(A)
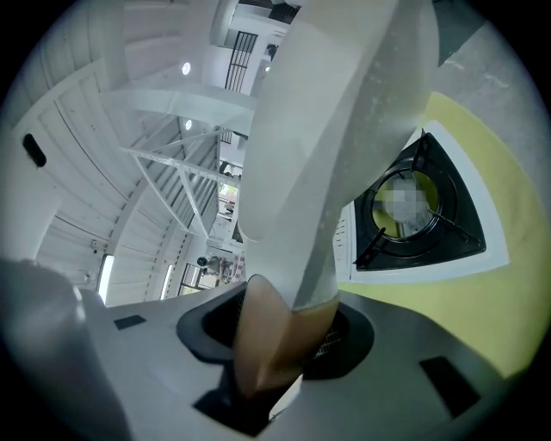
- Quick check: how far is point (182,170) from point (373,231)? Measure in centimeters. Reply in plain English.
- The distance from point (182,170) to point (373,231) is 99.8 cm.
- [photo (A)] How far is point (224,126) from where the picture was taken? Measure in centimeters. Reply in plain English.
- Seen from the camera, point (224,126) lies at a depth of 85.1 cm.
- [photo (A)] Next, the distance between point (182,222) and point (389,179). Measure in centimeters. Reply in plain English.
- Point (182,222) and point (389,179) sit about 244.0 cm from each other.
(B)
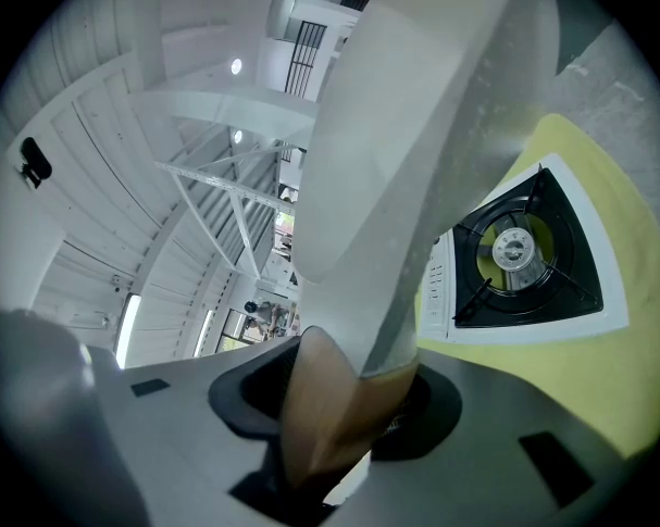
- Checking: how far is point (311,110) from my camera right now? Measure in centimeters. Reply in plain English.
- From the viewpoint of this photo, point (311,110) is 73.5 cm away.
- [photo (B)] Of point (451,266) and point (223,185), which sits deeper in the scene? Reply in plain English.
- Of point (451,266) and point (223,185), the one with the larger depth is point (223,185).
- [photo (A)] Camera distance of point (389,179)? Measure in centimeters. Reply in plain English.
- The depth of point (389,179) is 20.9 cm.
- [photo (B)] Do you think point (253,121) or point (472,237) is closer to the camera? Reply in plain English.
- When point (253,121) and point (472,237) are compared by distance to the camera, the closer is point (472,237).
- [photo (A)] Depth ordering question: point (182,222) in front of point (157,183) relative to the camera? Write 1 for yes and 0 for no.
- 0
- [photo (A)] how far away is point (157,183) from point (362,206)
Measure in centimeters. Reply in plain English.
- The vector from point (362,206) to point (157,183) has a length of 155.8 cm.
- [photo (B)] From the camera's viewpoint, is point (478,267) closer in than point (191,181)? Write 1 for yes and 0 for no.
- 1
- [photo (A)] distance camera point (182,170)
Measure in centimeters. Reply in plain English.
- The camera sees point (182,170) at a depth of 71.4 cm.
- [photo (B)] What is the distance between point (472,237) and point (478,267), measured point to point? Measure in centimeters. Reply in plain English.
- The direct distance between point (472,237) and point (478,267) works out to 6.4 cm.
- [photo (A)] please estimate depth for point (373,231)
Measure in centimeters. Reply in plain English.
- Relative to the camera, point (373,231) sits at a depth of 22.4 cm.
